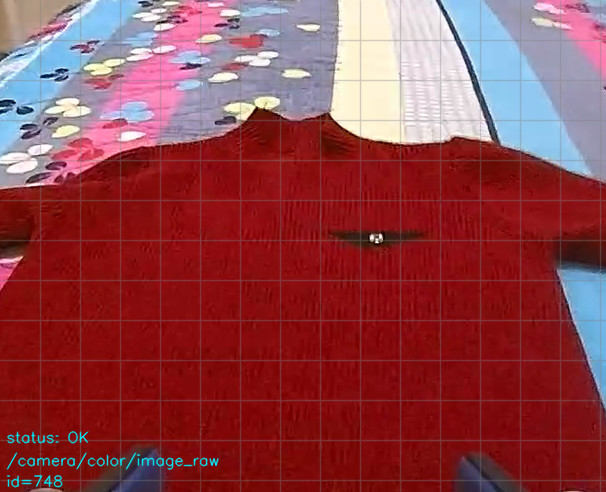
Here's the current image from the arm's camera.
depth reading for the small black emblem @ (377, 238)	60.9 centimeters.
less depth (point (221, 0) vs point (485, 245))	Point (485, 245).
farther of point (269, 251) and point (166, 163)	Point (166, 163).
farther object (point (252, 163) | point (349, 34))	Point (349, 34).
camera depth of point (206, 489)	40.4 centimeters.
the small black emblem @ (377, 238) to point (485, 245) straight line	9.5 centimeters.
